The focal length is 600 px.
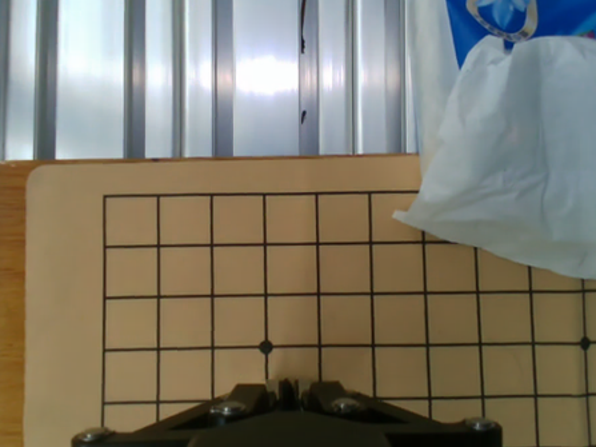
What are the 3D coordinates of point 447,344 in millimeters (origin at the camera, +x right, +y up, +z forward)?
(67, -54, 269)

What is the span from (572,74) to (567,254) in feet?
0.251

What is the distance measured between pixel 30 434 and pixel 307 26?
222mm

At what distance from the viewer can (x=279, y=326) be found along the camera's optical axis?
10.60 inches

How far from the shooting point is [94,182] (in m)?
0.273

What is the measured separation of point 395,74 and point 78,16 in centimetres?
15.0

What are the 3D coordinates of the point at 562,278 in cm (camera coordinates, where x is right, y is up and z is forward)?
(11.8, -2.5, 27.1)

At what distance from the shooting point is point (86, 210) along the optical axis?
10.72 inches

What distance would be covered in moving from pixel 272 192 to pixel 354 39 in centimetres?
8.2

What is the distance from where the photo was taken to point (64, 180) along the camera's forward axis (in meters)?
0.273

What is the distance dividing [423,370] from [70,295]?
16.1 cm

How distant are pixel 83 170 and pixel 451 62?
0.545ft

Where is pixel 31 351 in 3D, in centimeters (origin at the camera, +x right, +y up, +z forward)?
(-11.8, -5.7, 26.8)

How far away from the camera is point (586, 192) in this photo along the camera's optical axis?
23.7 cm

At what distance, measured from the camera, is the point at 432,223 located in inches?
10.21

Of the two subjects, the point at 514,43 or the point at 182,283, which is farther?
the point at 182,283

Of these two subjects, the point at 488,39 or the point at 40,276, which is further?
the point at 40,276

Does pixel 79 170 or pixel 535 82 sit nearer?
pixel 535 82

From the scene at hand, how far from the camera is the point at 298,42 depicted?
28.2 cm

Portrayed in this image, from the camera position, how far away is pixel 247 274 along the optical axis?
271mm

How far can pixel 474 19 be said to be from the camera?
0.236m
